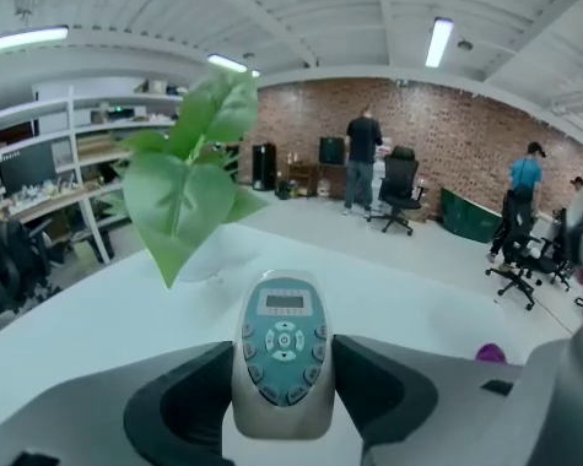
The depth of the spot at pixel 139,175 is 8.4 centimeters.
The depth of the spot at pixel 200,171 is 11.4 centimeters.
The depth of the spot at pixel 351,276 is 26.8 centimeters.
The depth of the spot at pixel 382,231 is 249.0 centimeters.
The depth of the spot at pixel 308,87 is 338.4 centimeters.
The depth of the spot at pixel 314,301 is 11.8 centimeters.
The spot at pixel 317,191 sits 387.4 centimeters from the camera.
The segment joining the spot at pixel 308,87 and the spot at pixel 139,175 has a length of 450.1 centimeters.
